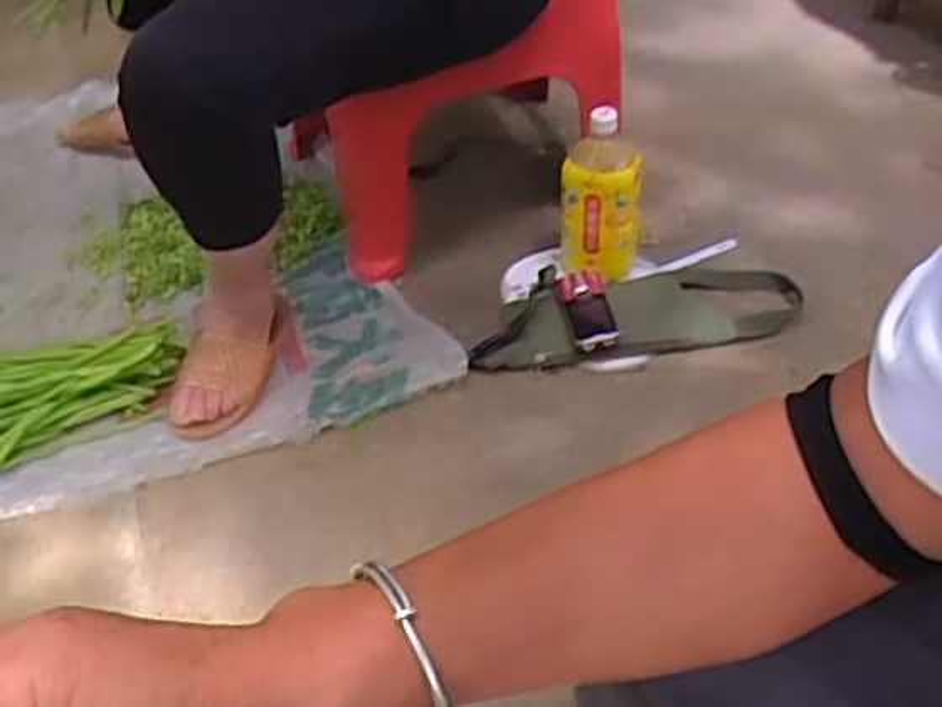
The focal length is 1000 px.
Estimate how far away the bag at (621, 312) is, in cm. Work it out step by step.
Opposite edges: (502, 318), (804, 299)
Physical size: about 35.6 cm
Apparent size = sqrt((804 - 502)^2 + (318 - 299)^2) = 303 px
Depth = focal length * physical size / apparent size = 1000 * 35.6 / 303 = 117.5 cm
